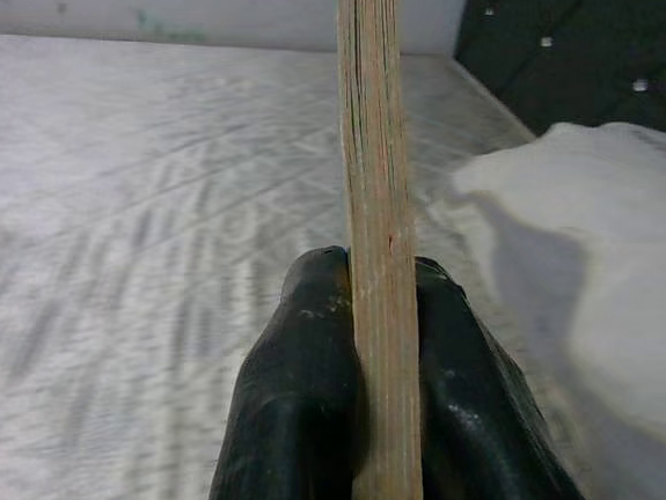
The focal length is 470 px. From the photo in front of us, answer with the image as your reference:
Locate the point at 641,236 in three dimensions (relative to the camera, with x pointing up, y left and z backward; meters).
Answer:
(0.012, -0.280, -0.427)

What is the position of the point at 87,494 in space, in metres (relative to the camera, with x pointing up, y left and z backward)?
(-0.185, 0.186, -0.360)

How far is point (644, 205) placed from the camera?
0.450 metres

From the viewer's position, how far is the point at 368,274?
6.7cm

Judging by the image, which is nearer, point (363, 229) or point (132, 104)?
point (363, 229)

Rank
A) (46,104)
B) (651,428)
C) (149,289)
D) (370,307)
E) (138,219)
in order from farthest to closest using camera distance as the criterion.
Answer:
(46,104) → (138,219) → (149,289) → (651,428) → (370,307)

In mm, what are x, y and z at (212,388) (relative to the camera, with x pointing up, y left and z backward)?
(-128, 111, -440)

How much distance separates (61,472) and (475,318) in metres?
0.413

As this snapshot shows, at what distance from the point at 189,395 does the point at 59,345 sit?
145 mm

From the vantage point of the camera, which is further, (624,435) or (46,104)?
(46,104)

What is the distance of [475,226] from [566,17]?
0.525 metres

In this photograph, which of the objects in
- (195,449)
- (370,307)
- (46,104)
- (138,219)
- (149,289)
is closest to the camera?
(370,307)

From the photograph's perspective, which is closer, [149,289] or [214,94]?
[149,289]

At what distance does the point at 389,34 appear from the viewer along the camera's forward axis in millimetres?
81

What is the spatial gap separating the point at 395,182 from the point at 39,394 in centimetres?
46.3

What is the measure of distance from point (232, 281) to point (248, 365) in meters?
0.499

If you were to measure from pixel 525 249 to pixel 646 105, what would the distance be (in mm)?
381

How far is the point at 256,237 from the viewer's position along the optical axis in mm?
623

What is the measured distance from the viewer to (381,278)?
6.6cm

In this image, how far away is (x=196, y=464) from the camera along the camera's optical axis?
38.4cm

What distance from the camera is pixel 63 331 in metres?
0.476

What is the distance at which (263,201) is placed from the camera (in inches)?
27.13

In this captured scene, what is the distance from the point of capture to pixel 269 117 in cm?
91.8
